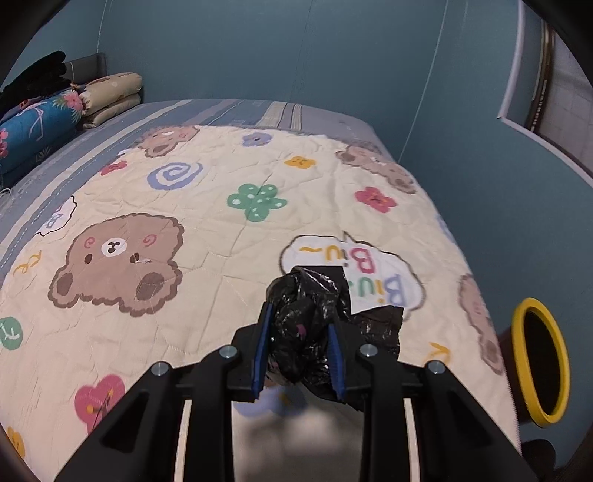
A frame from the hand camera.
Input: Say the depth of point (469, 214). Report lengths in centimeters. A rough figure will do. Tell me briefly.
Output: From the viewpoint of this photo, point (469, 214) is 75 centimeters away.
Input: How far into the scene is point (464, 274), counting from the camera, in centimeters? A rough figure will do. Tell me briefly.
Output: In this image, the depth of point (464, 274) is roughly 31 centimeters.
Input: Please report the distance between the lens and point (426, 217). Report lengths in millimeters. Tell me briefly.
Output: Looking through the camera, point (426, 217) is about 410 millimeters away.
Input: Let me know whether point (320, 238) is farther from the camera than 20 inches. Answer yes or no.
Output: No
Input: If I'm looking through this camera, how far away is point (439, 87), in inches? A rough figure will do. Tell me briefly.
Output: Point (439, 87) lies at roughly 36 inches from the camera.
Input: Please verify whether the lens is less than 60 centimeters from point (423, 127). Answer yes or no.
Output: No
